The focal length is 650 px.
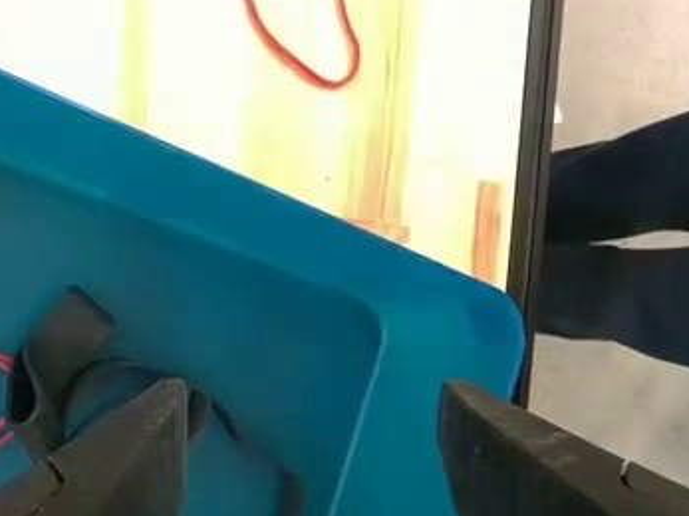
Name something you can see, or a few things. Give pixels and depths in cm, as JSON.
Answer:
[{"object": "bin", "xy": [273, 310], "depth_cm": 24.8}]

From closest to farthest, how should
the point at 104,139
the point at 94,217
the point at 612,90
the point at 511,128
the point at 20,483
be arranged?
the point at 20,483
the point at 104,139
the point at 94,217
the point at 511,128
the point at 612,90

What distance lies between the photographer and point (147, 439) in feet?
0.25

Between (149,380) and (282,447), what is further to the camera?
(282,447)

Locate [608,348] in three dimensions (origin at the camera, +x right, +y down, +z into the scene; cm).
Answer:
(61.7, 21.7, 160.5)

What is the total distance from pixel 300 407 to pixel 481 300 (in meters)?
0.08

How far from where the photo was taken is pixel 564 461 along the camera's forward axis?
0.254 feet

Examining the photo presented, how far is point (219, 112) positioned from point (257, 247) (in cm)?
5.2

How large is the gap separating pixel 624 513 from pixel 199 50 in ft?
0.70

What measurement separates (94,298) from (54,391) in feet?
0.12

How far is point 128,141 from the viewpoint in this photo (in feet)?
0.54

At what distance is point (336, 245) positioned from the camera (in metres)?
0.21

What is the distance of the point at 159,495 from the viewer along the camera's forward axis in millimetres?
81

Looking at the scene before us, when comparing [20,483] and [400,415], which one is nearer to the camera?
[20,483]

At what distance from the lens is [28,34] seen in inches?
7.98

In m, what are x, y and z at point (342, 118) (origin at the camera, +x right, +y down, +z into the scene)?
(-0.002, -0.056, 0.266)

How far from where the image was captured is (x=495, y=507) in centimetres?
8.8

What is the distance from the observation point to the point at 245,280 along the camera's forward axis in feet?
0.79
